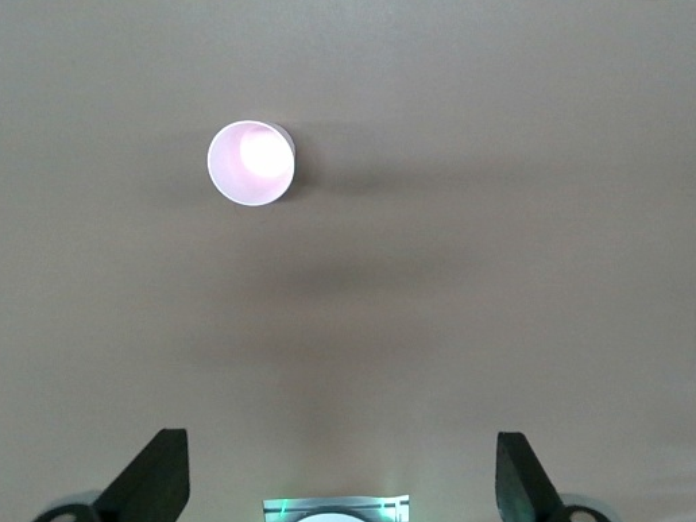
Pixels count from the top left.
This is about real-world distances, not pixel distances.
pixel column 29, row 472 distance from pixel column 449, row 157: 0.679 metres
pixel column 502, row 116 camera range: 0.529 metres
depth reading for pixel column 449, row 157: 0.547 metres
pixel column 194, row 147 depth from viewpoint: 0.551 metres
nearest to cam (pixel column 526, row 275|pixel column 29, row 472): pixel column 526, row 275
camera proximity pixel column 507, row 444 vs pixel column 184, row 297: pixel column 507, row 444
